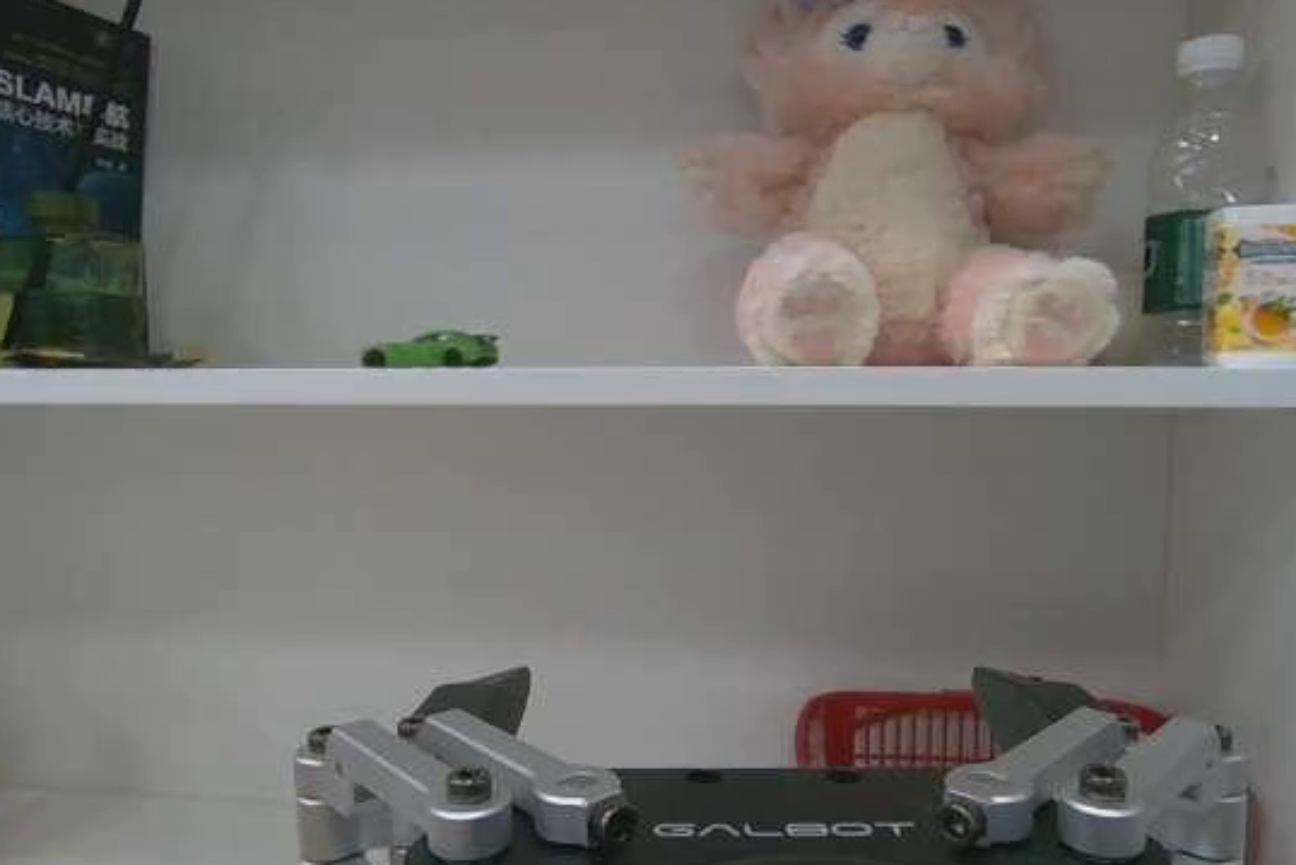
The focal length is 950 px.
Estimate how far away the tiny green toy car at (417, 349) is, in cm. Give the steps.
Physical size ≈ 8.0 cm
Opposite edges: (364, 349), (497, 349)
Apparent size = 497 - 364 = 133 px
Distance from the camera = focal length · physical size / apparent size = 950 · 8.0 / 133 = 57.1 cm
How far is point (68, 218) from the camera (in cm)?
61.7
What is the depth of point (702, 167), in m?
0.573
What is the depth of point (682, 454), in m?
0.700
